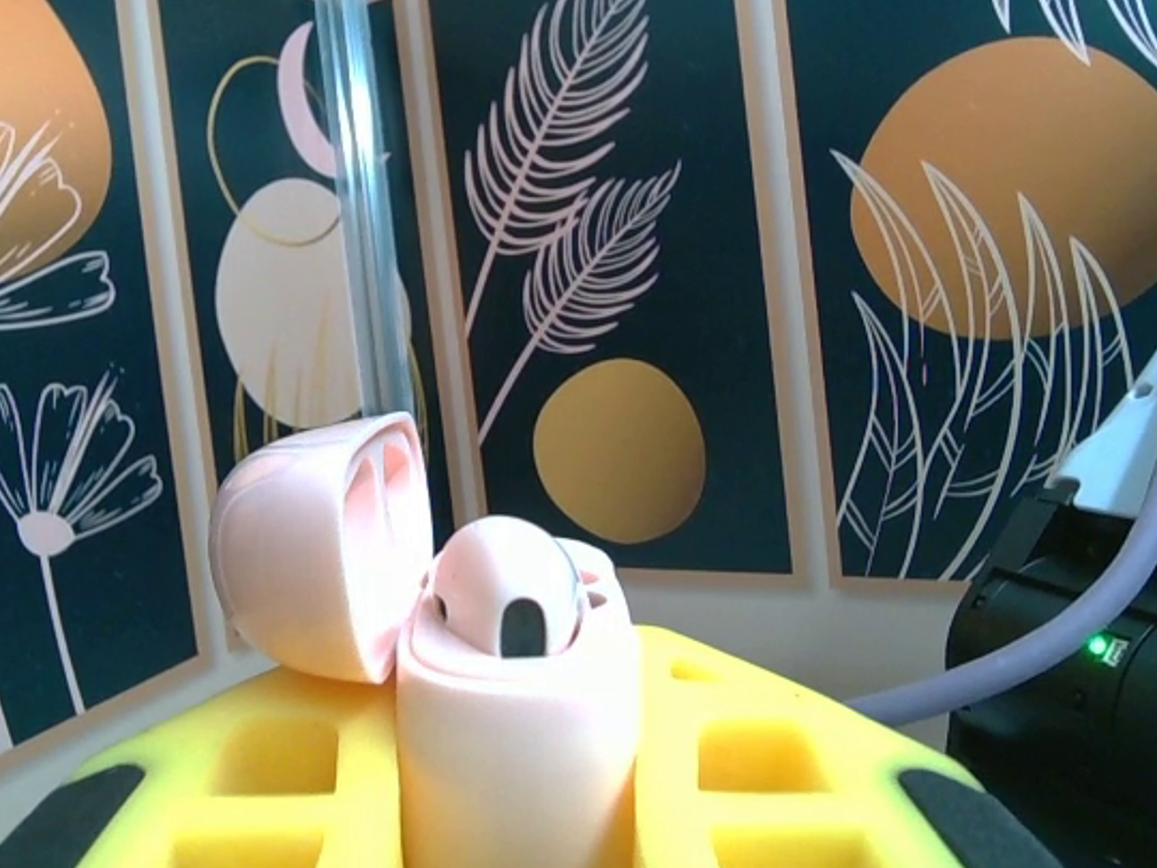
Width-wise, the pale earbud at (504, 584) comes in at 1.3cm.
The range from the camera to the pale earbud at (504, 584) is 6.8cm.
